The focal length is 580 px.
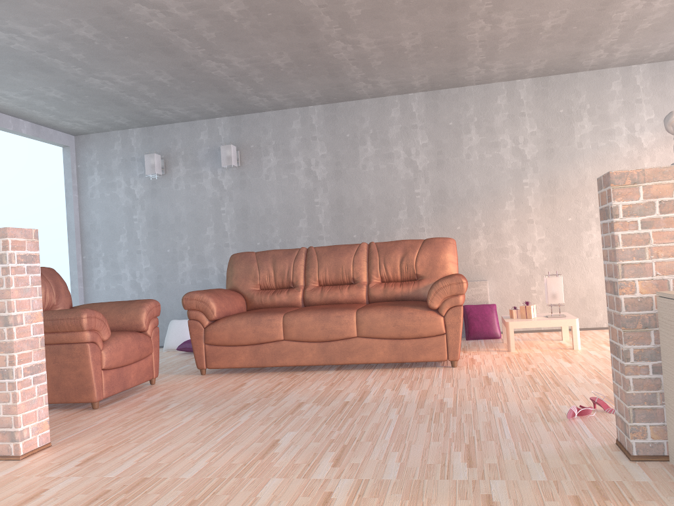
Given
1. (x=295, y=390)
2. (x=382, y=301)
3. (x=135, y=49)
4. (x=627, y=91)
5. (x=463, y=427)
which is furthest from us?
(x=627, y=91)

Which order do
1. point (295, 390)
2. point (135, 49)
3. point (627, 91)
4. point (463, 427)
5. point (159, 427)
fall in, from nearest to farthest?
point (463, 427)
point (159, 427)
point (295, 390)
point (135, 49)
point (627, 91)

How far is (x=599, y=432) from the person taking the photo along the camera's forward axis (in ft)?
8.10

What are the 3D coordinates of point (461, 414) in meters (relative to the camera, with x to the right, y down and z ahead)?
(0.62, 0.80, 2.89)

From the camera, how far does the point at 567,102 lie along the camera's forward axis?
5626 mm

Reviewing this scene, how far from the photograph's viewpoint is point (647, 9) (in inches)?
166

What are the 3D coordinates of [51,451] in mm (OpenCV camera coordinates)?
(-1344, 932, 2742)

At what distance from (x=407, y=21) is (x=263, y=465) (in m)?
3.17

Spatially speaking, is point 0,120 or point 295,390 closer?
point 295,390

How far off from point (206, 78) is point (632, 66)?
3.95m

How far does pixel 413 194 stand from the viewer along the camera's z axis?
5924 mm

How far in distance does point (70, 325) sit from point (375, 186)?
3394 millimetres

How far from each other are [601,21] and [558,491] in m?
3.76

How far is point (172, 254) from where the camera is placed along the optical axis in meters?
6.46

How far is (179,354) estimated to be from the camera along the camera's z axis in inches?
231

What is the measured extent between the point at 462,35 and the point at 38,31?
9.88 ft

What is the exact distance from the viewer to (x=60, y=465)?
2523 mm

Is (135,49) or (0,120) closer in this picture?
(135,49)

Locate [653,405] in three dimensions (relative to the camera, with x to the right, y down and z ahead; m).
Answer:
(1.14, 0.55, 2.10)

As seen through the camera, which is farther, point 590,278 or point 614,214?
point 590,278

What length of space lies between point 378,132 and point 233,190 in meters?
1.68

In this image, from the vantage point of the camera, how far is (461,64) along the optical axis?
5137 mm

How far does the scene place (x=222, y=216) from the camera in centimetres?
634
